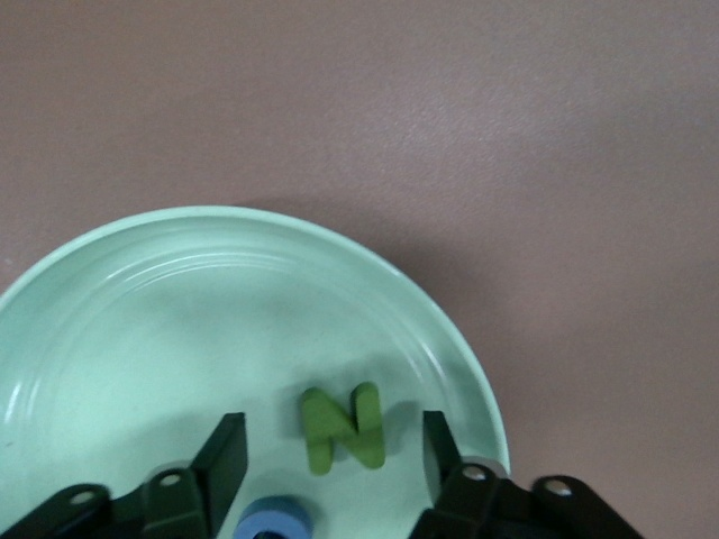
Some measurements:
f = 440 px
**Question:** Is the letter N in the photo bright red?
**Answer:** No, the letter N is green.

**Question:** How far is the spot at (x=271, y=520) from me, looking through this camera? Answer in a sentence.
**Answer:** It's 167 mm away.

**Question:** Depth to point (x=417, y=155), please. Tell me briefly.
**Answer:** Looks like 158 mm.

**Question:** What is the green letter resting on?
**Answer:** The green letter is resting on a pale green plate.

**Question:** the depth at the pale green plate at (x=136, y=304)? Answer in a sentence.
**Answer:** The pale green plate at (x=136, y=304) sits about 162 mm away.

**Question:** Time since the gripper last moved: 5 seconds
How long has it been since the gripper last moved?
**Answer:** 5 seconds

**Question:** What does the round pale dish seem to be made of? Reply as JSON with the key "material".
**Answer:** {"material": "plastic"}

